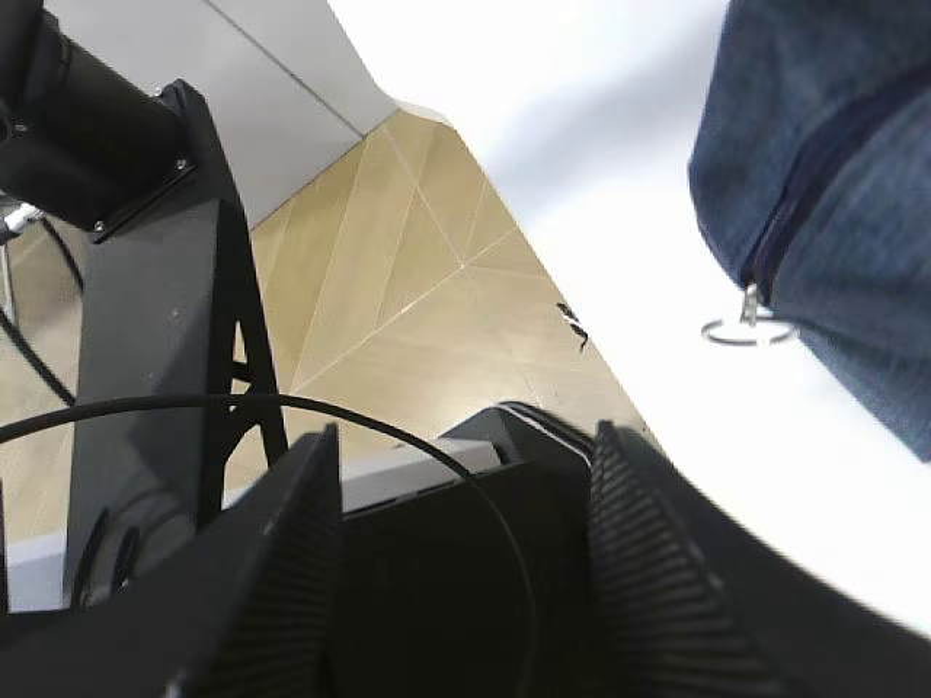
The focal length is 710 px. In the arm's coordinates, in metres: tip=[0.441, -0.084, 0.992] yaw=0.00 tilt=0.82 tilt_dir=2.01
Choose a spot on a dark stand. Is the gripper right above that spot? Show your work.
Dark stand: pixel (146, 291)
Where the gripper would land: (651, 508)
Gap right in the picture ≈ -0.324 m
Gap up in the picture ≈ 0.151 m
Picture right, in the arm's axes = (cos(yaw), sin(yaw)) = (cos(0.00), sin(0.00)) = (1.000, 0.000)
Picture up, in the arm's axes = (-sin(yaw), cos(yaw)) = (0.000, 1.000)
Move = gap right * picture right + gap up * picture up = -0.324 * (1.000, 0.000) + 0.151 * (0.000, 1.000) = (-0.324, 0.151) m
Goal = tip + move = (0.441, -0.084) + (-0.324, 0.151) = (0.117, 0.067) m
Length of the move = sqrt((-0.324)^2 + 0.151^2) = 0.357 m
Lined up (within 0.02 m)? 0.357 >= 0.02, so no
